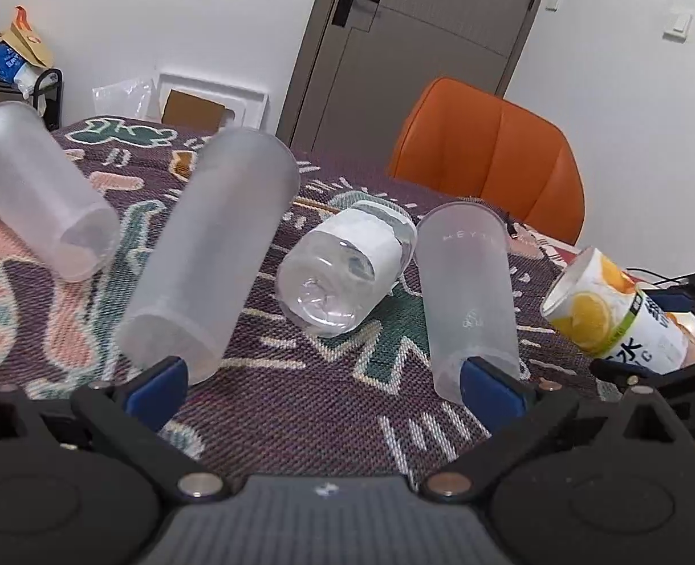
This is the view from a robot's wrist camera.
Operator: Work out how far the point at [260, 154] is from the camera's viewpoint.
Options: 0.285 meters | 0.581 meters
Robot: 0.285 meters
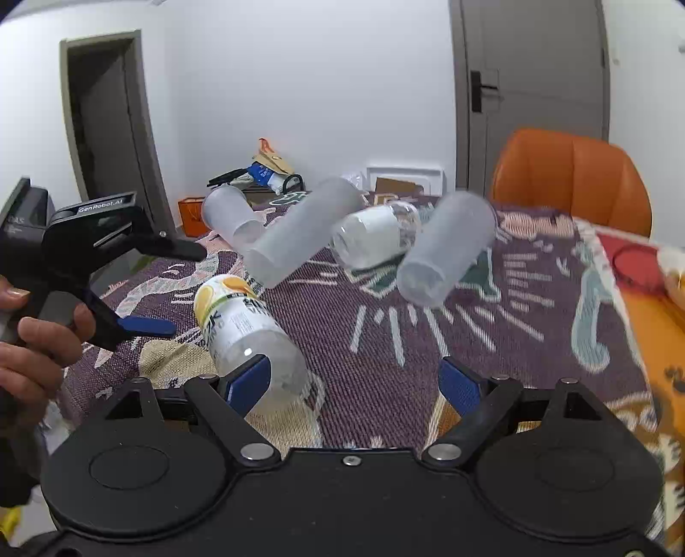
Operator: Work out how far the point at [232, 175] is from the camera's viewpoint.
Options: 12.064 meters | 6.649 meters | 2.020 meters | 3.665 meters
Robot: 2.020 meters
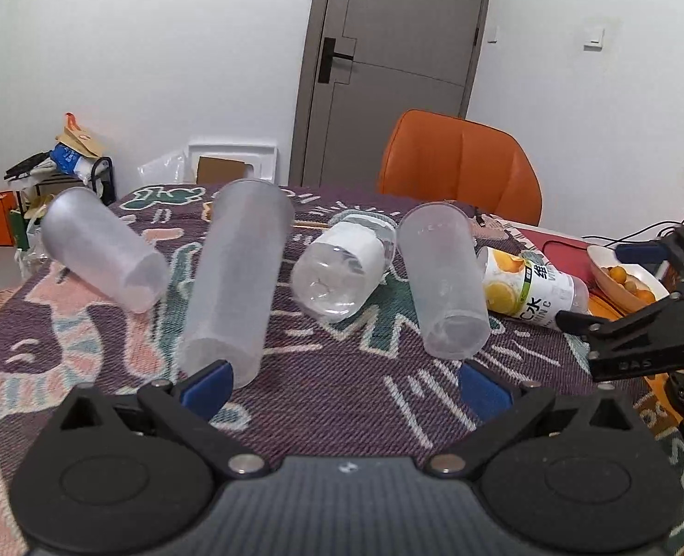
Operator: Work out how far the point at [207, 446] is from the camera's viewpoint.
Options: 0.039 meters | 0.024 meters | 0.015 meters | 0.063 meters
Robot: 0.063 meters
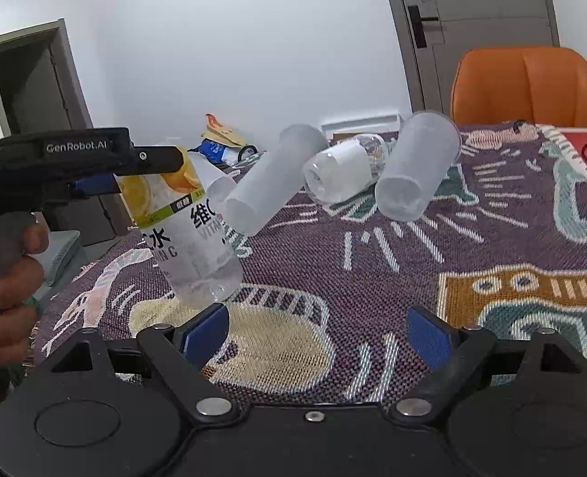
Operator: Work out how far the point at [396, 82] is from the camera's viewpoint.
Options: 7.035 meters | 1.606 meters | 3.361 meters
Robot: 1.606 meters
